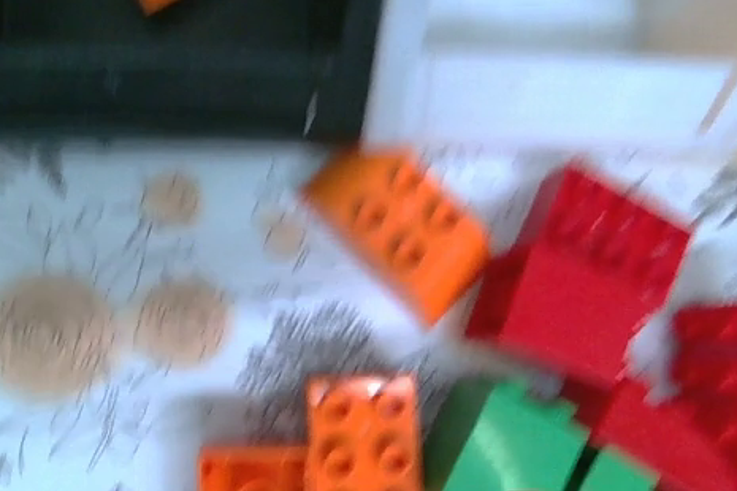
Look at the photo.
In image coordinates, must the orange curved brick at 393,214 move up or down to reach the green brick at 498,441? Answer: down
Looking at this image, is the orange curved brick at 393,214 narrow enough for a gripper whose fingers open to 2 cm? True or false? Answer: false
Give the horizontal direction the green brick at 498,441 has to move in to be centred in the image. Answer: left
